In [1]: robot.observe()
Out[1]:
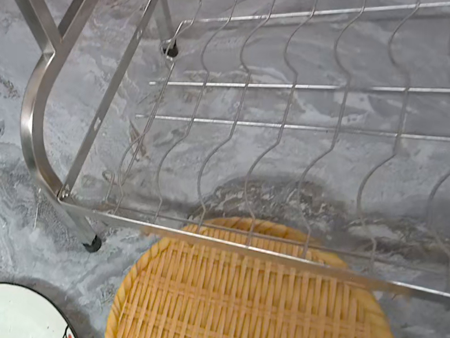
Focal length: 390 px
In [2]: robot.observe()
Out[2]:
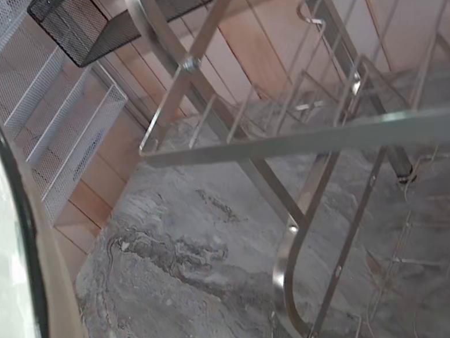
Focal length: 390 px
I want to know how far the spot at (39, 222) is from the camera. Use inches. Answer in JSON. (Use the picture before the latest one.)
{"answer_in": 14.1}

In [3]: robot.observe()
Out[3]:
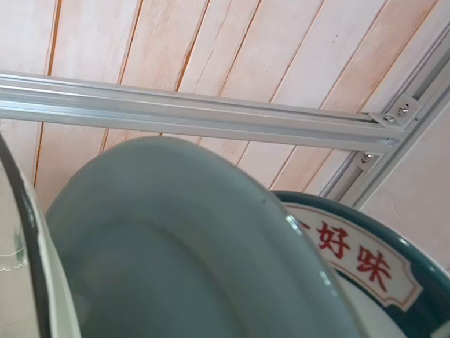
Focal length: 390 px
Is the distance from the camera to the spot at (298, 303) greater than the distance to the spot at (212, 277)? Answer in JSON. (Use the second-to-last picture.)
{"answer": false}

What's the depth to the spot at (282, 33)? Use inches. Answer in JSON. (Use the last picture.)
{"answer_in": 18.3}

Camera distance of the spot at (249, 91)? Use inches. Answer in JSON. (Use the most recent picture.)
{"answer_in": 19.2}

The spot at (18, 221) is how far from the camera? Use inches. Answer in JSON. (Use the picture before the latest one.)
{"answer_in": 2.9}

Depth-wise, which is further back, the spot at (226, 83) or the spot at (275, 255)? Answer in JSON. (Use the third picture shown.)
{"answer": "spot at (226, 83)"}

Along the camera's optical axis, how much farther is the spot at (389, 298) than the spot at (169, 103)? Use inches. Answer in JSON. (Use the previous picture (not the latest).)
{"answer_in": 8.5}

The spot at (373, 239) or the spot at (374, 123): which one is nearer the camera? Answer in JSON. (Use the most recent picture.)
{"answer": "spot at (373, 239)"}

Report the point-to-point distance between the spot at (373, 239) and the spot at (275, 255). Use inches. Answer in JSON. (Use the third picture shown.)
{"answer_in": 3.3}

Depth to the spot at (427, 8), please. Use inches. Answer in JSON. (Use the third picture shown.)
{"answer_in": 20.6}

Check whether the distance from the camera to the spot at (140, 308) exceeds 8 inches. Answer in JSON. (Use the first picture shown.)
{"answer": true}

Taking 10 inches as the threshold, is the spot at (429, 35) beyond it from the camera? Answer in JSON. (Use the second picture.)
{"answer": true}

